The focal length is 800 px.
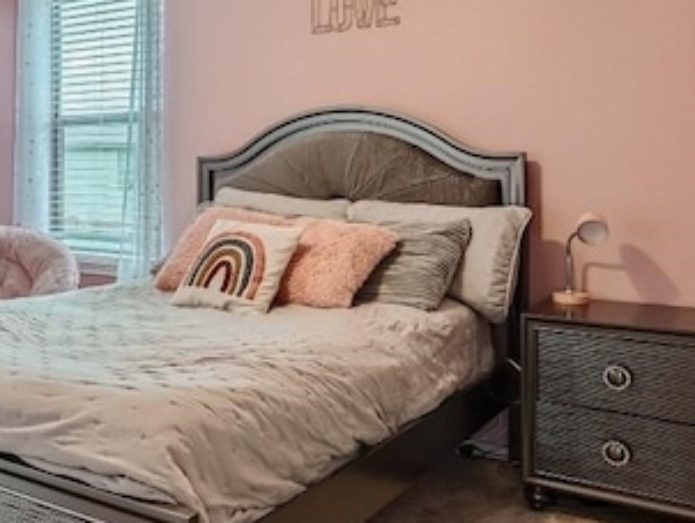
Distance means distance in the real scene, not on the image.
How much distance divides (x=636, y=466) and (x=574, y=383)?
29cm

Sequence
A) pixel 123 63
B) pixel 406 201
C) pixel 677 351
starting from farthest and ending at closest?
pixel 123 63
pixel 406 201
pixel 677 351

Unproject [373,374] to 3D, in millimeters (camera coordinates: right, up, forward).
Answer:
(58, -290, 2150)

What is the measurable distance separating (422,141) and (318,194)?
0.47 metres

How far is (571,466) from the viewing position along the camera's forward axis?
8.98 feet

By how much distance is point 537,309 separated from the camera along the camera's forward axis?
2.91 metres

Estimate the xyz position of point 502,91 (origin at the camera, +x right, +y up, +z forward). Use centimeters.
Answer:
(58, 66, 315)

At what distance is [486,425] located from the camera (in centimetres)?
315

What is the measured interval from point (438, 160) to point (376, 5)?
716mm

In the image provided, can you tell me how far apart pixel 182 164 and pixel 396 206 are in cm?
126

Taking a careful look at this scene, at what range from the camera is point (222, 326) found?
2.38 metres

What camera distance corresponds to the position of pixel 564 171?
121 inches

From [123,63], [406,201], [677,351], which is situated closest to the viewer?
[677,351]

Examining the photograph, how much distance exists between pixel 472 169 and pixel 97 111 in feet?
6.85

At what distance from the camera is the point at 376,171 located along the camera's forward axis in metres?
3.26

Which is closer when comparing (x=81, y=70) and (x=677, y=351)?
(x=677, y=351)

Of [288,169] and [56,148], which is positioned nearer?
[288,169]

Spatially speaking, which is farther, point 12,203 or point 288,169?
point 12,203

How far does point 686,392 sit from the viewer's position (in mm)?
2575

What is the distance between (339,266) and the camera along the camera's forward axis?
8.95 ft

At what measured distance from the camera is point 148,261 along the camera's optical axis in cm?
384

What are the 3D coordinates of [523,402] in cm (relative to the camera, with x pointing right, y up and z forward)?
(56, -45, 279)

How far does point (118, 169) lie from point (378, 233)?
182 centimetres
